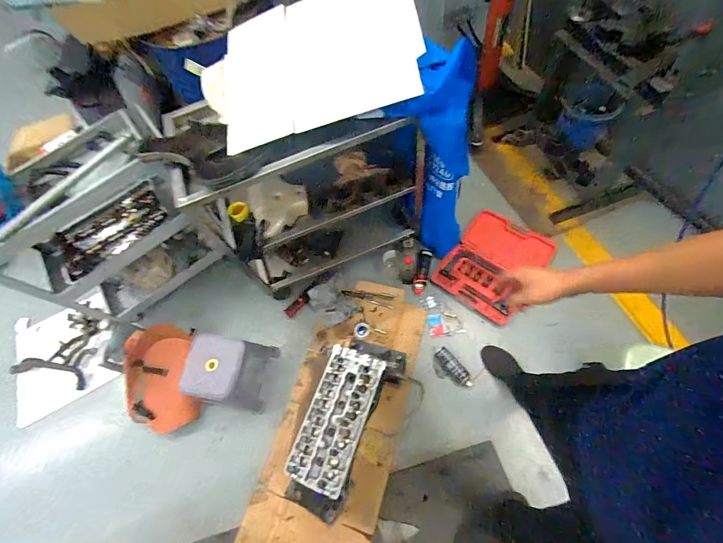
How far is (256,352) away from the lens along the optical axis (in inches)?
60.05

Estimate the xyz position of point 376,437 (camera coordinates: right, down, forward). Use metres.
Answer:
(0.060, 0.673, 1.339)

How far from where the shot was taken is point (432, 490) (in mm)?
1239

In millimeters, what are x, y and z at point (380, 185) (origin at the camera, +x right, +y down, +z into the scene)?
(73, -334, 1281)

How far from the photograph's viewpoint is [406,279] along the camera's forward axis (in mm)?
1617

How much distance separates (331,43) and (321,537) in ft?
5.881

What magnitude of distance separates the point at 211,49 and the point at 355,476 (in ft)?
5.447

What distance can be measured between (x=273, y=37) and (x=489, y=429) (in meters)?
1.708

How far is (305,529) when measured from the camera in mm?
1226

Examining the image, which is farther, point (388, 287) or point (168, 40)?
point (388, 287)

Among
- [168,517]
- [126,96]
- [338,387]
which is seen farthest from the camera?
[126,96]

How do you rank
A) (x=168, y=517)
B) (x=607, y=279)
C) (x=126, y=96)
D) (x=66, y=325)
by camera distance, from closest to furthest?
(x=607, y=279), (x=168, y=517), (x=126, y=96), (x=66, y=325)

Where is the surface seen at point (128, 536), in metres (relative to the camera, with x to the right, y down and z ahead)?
(-0.877, 0.997, 1.242)

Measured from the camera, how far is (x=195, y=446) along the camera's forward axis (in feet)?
4.475

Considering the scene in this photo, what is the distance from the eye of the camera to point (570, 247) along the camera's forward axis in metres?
1.632

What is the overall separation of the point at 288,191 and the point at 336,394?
2.542ft

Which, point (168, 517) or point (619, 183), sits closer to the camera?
point (168, 517)

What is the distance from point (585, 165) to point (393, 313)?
115.1 cm

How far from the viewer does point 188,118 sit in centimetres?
109.9

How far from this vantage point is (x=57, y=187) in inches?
45.64

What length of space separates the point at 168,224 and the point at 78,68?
2.407 feet

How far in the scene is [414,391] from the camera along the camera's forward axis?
1416mm

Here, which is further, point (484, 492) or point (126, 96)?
point (126, 96)
